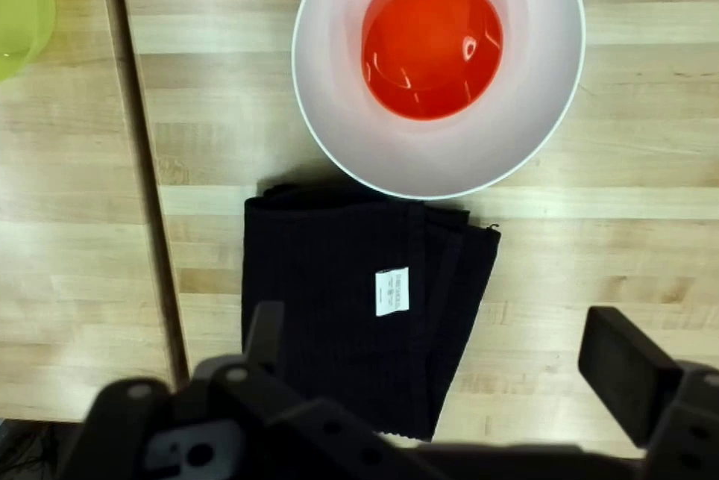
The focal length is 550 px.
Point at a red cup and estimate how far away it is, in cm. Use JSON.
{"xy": [429, 55], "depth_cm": 36.8}
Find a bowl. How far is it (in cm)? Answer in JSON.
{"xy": [396, 161], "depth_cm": 39.9}
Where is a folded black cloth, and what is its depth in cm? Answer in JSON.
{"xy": [320, 298], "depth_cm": 44.7}
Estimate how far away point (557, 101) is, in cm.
34.9
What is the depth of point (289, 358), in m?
0.474
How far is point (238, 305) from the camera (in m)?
0.512
